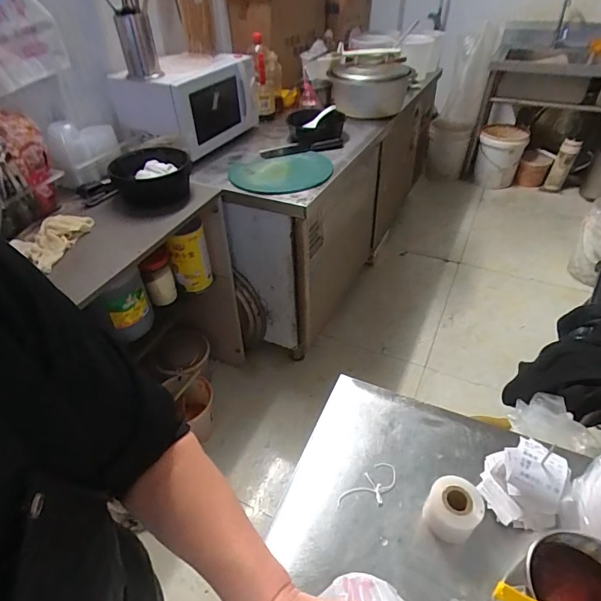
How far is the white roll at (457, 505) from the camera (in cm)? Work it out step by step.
Edge pixels: (453, 475), (453, 543)
Actual span ≈ 8.7 cm
Span in pixels = 543 − 475 = 68 px
Focal length ≈ 410 px
Depth = focal length × actual span ÷ span in pixels = 410 × 8.7 ÷ 68 = 52.5 cm
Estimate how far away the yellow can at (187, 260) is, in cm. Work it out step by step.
Edge pixels: (183, 226), (198, 293)
Actual span ≈ 22.5 cm
Span in pixels = √((198 − 183)² + (293 − 226)²) = 69 px
Depth = focal length × actual span ÷ span in pixels = 410 × 22.5 ÷ 69 = 133.7 cm
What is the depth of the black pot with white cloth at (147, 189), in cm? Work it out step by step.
Edge pixels: (107, 170), (191, 170)
Actual span ≈ 25.8 cm
Span in pixels = 191 − 107 = 84 px
Depth = focal length × actual span ÷ span in pixels = 410 × 25.8 ÷ 84 = 125.9 cm
